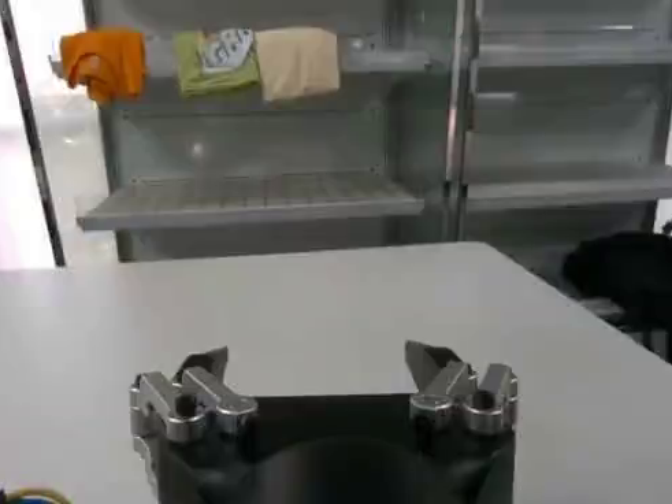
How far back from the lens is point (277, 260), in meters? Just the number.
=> 0.63
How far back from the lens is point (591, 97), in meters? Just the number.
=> 1.60
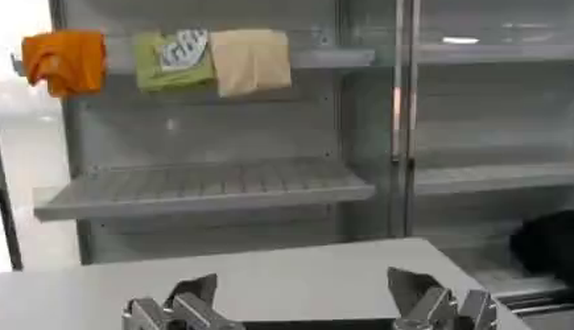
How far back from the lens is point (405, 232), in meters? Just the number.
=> 1.13
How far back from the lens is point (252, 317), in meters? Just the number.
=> 0.47
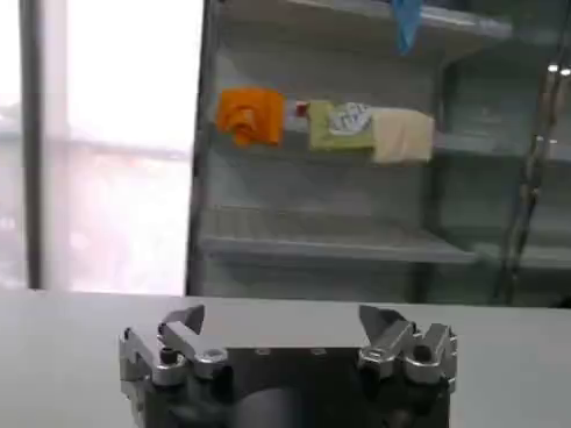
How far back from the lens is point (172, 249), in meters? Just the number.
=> 1.68
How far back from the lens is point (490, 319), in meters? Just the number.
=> 0.64
